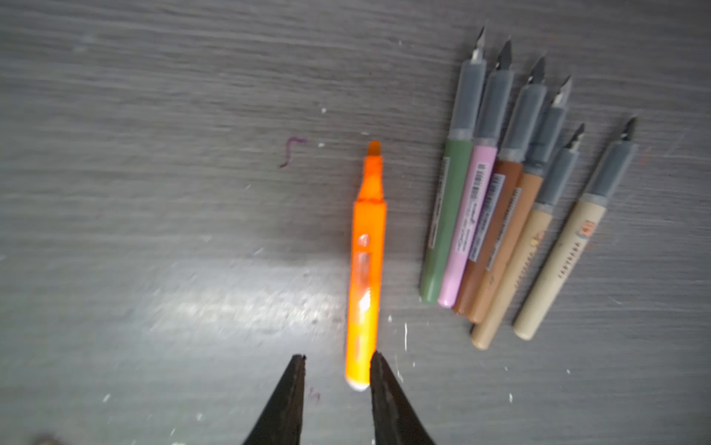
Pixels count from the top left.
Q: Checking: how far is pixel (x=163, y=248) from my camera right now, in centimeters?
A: 12.2
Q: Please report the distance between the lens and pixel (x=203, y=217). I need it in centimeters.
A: 12.1
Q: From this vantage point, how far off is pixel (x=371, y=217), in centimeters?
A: 11.5
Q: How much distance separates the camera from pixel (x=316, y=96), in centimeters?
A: 11.3
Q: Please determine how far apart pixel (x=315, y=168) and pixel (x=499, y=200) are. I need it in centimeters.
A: 9.2
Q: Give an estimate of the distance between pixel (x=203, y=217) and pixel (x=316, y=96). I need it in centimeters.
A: 7.6
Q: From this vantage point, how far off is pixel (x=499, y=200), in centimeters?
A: 12.3
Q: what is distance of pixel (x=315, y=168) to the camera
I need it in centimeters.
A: 12.1
